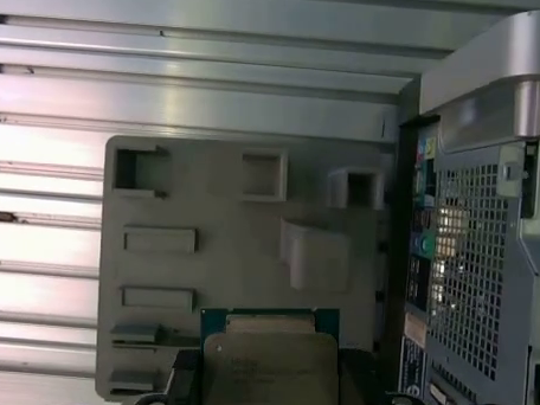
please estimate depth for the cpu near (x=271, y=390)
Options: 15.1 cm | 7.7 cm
15.1 cm
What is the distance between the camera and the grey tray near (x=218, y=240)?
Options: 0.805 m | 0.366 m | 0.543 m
0.366 m
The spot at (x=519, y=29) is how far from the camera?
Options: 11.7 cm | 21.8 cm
21.8 cm
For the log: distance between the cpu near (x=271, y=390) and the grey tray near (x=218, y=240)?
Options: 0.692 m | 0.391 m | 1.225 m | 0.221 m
0.221 m
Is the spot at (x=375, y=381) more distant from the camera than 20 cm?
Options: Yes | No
No
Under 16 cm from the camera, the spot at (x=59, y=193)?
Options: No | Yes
No
